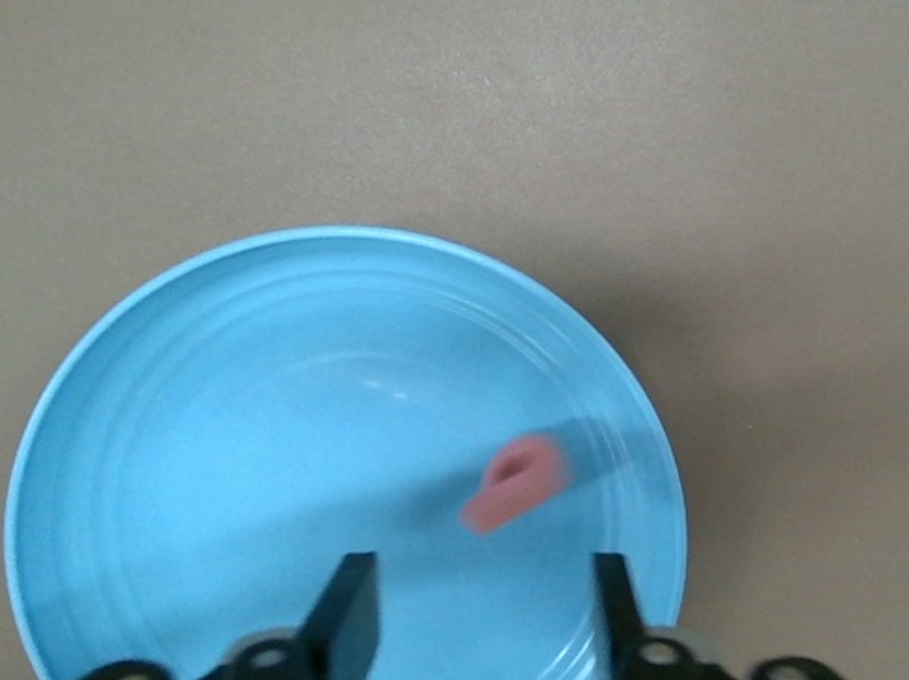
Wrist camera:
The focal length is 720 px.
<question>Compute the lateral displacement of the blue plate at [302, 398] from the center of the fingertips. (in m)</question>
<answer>0.060 m left.</answer>
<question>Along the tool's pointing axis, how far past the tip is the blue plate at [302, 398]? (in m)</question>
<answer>0.062 m.</answer>
